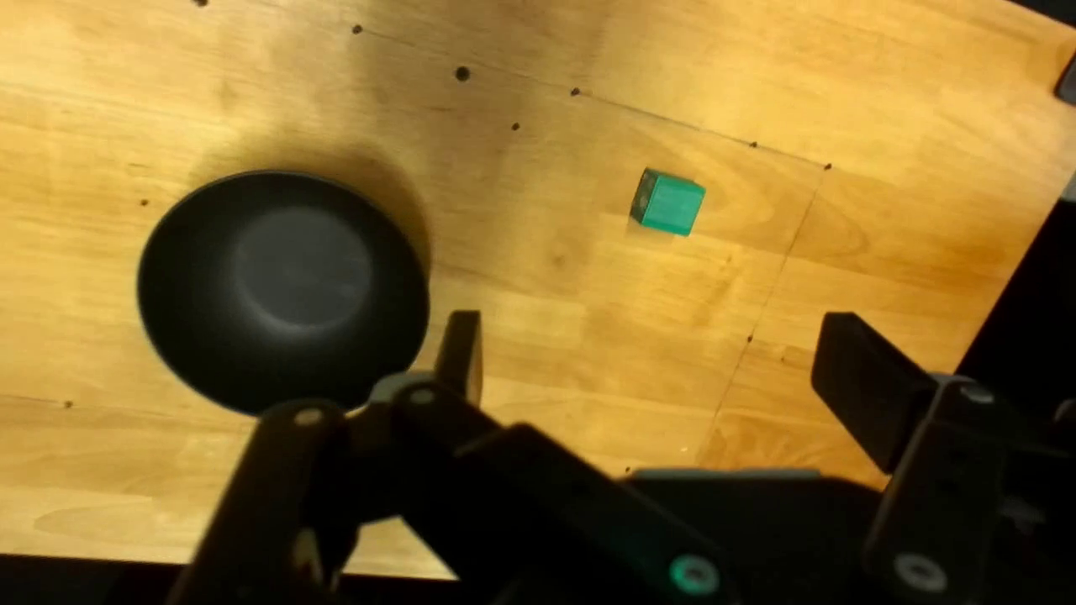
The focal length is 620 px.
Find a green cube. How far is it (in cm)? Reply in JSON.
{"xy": [675, 204], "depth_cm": 43.8}
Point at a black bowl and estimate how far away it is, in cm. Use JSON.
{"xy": [302, 273], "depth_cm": 43.0}
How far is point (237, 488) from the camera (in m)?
0.088
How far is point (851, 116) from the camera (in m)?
0.450
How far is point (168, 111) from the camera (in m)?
0.382
